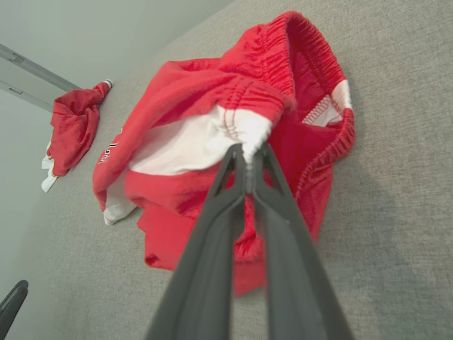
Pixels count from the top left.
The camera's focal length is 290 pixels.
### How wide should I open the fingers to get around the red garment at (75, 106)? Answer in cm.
7.4 cm

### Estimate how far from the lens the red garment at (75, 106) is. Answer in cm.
50.2 cm

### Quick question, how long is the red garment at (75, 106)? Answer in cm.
15.7 cm

